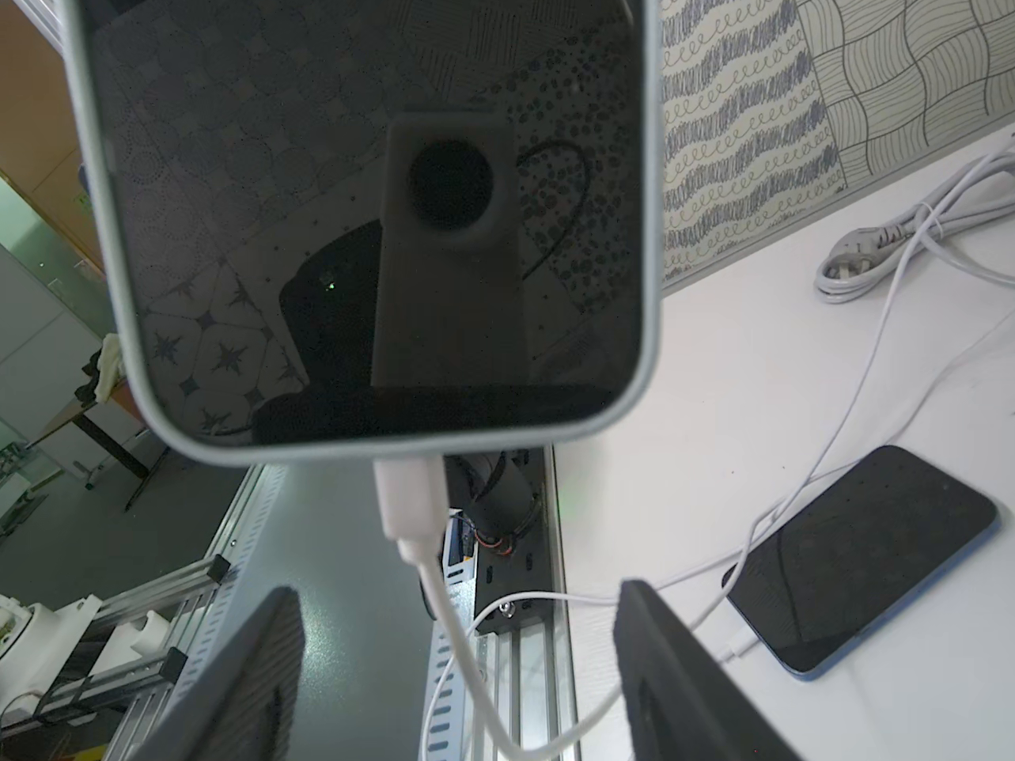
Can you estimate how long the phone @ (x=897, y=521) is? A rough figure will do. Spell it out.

fifteen centimetres

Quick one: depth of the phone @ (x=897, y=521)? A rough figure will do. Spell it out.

thirty-two centimetres

